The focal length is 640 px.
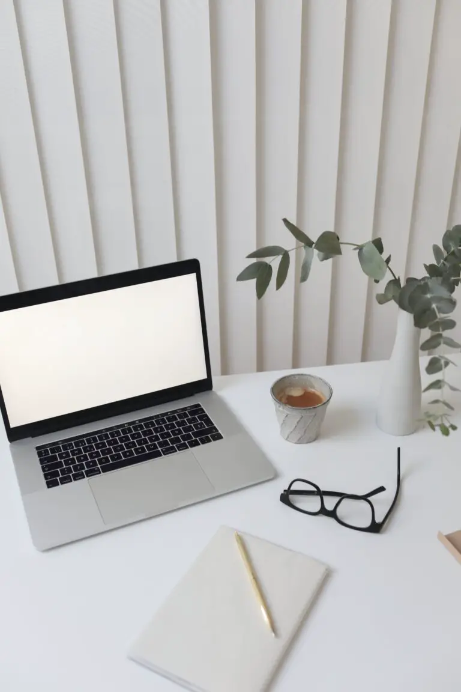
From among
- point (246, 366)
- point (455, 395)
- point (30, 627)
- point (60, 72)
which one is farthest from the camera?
point (246, 366)

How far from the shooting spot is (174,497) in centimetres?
88

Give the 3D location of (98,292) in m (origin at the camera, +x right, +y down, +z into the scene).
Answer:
(-0.21, -0.08, 0.99)

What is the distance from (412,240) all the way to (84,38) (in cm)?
95

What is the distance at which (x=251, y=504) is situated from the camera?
0.88 metres

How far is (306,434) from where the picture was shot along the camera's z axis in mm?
984

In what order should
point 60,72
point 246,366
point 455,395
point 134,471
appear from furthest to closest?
point 246,366 > point 60,72 > point 455,395 > point 134,471

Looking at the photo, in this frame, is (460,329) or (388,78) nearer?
(388,78)

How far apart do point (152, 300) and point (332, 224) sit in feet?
2.40

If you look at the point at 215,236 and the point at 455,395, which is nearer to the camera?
the point at 455,395

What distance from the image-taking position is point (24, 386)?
0.98 m

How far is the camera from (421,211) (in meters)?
1.67

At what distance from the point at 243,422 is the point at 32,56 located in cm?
88

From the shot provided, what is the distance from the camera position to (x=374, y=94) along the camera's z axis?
58.2 inches

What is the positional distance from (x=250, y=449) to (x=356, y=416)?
21cm

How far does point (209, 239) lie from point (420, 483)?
855 millimetres

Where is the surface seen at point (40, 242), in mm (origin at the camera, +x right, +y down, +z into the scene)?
(-445, -241, 1493)

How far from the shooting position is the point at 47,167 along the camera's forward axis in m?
1.42

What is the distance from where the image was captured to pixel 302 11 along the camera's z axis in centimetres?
137

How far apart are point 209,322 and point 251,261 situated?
0.65ft

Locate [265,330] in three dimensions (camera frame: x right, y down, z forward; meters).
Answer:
(0.09, -0.04, 1.73)

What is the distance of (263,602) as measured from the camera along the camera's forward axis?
28.6 inches

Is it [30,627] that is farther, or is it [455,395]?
[455,395]
